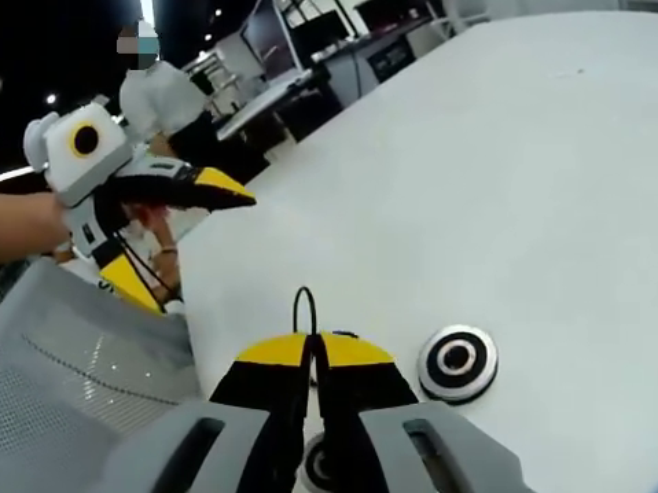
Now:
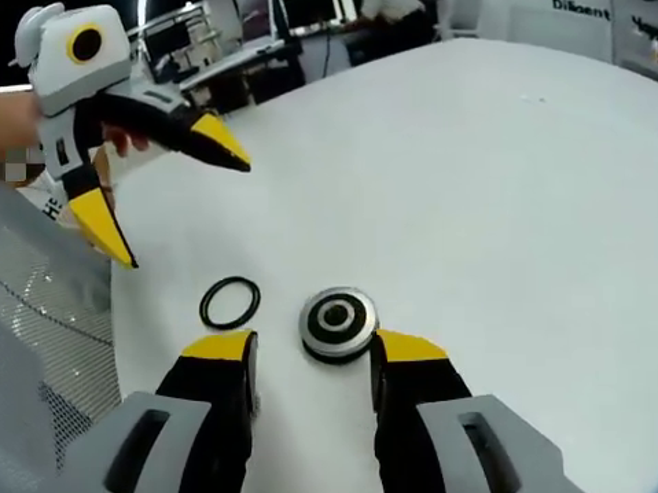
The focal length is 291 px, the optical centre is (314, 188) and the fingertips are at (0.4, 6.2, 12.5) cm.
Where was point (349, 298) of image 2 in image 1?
[466, 336]
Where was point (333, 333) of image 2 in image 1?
[456, 376]
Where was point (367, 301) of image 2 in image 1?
[484, 335]
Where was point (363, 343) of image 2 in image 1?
[488, 380]
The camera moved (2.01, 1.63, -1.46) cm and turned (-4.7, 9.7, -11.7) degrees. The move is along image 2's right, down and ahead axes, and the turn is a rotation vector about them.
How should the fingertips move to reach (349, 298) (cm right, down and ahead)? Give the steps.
Same point in image 1: (466, 336)
Lens distortion: too large to triangulate
Estimated depth: about 14.8 cm
Right of the camera: about 1.9 cm
Down from the camera: about 5.9 cm
Offset = (right, down, depth) - fingertips = (1.9, 5.9, 14.8) - (0.4, 6.2, 12.5) = (1.5, -0.3, 2.3) cm
If I closed now, would that point be between the fingertips? no
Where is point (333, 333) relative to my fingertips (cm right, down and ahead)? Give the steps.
Same point in image 1: (456, 376)
Lens distortion: too large to triangulate
Estimated depth: about 13.4 cm
Right of the camera: about 0.9 cm
Down from the camera: about 7.3 cm
Offset = (right, down, depth) - fingertips = (0.9, 7.3, 13.4) - (0.4, 6.2, 12.5) = (0.5, 1.1, 0.9) cm
If I closed now, would that point be between the fingertips? maybe
